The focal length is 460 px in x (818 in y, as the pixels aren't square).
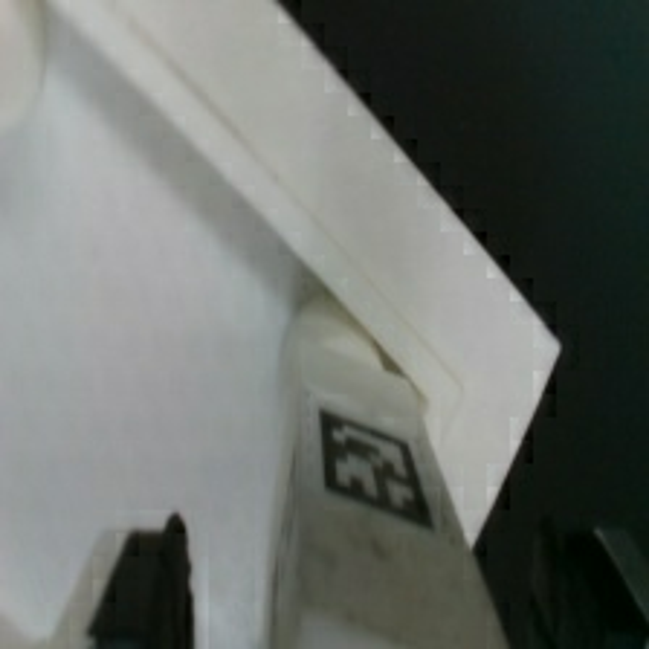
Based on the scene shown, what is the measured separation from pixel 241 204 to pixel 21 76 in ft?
0.209

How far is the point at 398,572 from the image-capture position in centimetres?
7.1

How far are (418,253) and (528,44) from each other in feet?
0.188

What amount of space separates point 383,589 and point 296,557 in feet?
0.043

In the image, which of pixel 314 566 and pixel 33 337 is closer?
pixel 314 566

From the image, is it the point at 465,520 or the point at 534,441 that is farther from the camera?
the point at 534,441

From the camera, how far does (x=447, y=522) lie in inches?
3.33

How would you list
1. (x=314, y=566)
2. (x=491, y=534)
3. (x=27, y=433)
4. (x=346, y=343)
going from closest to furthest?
(x=314, y=566) → (x=346, y=343) → (x=27, y=433) → (x=491, y=534)

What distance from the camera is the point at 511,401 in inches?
5.14

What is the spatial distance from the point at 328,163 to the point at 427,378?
0.142 feet

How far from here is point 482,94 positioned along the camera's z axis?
0.143 m

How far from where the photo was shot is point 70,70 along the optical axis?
13.1 cm

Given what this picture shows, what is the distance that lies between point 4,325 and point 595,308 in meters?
0.193

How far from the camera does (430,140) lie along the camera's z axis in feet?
0.473

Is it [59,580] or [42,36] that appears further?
[59,580]

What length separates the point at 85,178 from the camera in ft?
0.448

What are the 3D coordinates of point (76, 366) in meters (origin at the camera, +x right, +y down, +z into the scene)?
(-0.080, 0.008, 0.146)

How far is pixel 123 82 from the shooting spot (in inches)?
5.23

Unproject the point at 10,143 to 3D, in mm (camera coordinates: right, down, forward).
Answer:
(-93, -29, 133)

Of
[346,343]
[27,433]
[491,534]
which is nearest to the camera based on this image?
[346,343]

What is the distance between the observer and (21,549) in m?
0.154

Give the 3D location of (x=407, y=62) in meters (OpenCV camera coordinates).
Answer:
(0.024, -0.044, 0.140)
